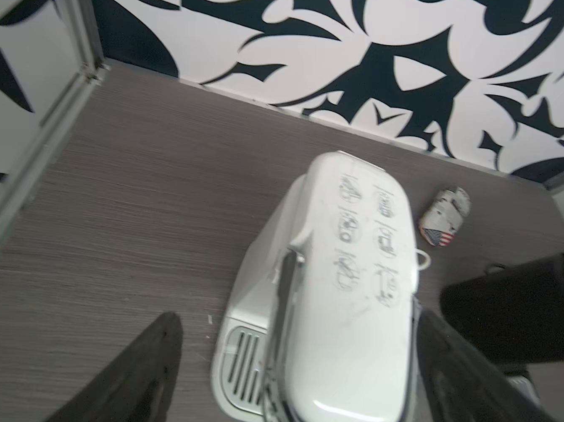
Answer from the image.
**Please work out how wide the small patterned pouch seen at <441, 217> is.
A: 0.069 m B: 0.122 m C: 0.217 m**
A

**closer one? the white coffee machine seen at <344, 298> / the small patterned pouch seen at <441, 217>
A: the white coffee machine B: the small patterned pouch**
A

